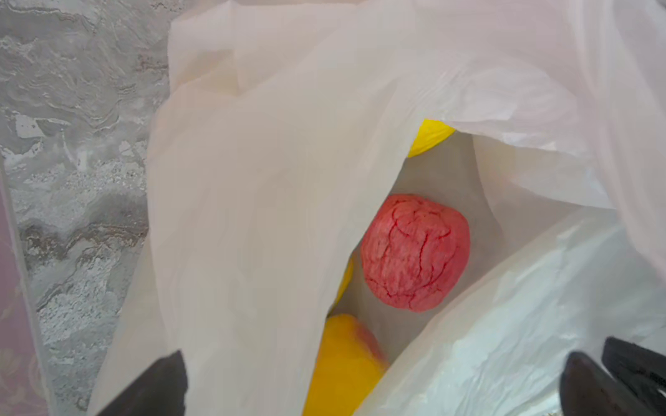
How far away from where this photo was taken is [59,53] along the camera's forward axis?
0.394 m

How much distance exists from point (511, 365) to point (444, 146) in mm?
147

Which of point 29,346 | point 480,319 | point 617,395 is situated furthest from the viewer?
point 29,346

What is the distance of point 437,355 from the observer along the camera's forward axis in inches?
7.41

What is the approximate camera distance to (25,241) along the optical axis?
421 millimetres

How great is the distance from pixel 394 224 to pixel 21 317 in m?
0.436

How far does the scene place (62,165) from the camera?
1.321 ft

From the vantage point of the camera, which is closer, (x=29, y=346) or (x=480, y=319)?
(x=480, y=319)

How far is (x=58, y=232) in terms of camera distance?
40.9 centimetres

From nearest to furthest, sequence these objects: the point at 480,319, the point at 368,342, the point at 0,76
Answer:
the point at 480,319 < the point at 368,342 < the point at 0,76

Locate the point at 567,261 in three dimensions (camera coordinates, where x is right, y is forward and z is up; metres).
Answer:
(0.108, 0.189, -0.022)

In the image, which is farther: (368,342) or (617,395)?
(368,342)

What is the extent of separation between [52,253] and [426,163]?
343 millimetres

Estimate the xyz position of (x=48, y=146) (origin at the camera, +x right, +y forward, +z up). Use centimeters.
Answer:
(-25.8, 40.6, 5.6)

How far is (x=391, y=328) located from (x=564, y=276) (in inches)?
6.07

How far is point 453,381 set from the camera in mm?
188

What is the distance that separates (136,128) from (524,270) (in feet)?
1.079

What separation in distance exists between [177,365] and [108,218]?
33.3 cm

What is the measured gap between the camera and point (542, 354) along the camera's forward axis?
19.1 centimetres

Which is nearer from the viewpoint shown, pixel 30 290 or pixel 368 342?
pixel 368 342

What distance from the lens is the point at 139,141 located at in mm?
375

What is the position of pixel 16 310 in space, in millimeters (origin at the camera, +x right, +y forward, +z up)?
(-321, 484, -92)

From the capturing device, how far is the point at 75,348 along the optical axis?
413 mm
